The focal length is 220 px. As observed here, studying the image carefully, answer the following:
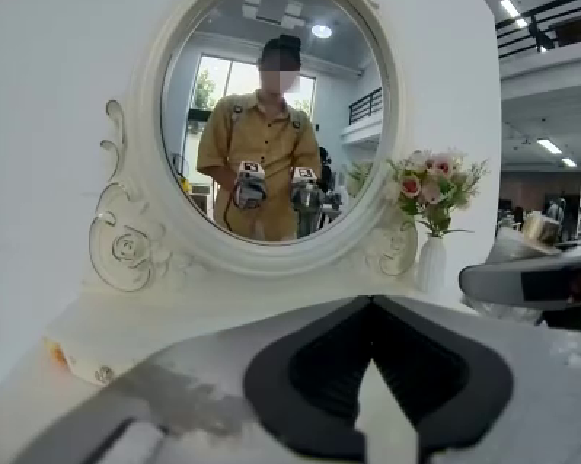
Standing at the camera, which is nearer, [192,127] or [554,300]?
[554,300]

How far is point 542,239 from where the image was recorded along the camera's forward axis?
0.10 meters

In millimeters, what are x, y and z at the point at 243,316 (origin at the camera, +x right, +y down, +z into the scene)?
(-80, 140, 382)

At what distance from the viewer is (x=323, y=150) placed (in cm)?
41.4

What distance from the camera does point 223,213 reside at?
0.40 meters

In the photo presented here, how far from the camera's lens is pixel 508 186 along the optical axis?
10.530 ft

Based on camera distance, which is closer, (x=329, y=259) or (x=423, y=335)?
(x=423, y=335)

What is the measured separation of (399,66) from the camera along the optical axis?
34.8cm

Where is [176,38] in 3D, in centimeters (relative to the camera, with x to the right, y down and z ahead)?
(-22.2, -30.6, 28.9)

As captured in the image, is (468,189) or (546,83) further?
(546,83)

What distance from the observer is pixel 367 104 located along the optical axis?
40.1 cm

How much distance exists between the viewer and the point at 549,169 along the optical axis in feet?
7.77

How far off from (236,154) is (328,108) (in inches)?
7.98

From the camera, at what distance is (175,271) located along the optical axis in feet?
1.26

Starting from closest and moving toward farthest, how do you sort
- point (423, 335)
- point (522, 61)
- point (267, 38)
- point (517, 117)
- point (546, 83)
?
point (423, 335)
point (267, 38)
point (546, 83)
point (522, 61)
point (517, 117)

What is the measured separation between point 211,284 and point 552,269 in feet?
1.44

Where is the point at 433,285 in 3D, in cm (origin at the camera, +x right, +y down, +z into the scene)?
(29.2, 13.0, 40.7)

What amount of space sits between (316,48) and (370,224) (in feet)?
1.28

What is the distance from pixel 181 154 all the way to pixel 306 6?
39.4 cm

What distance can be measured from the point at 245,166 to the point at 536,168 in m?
5.67

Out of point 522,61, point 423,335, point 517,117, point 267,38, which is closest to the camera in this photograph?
point 423,335

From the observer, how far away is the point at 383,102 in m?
0.40

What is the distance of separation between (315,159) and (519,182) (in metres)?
5.51
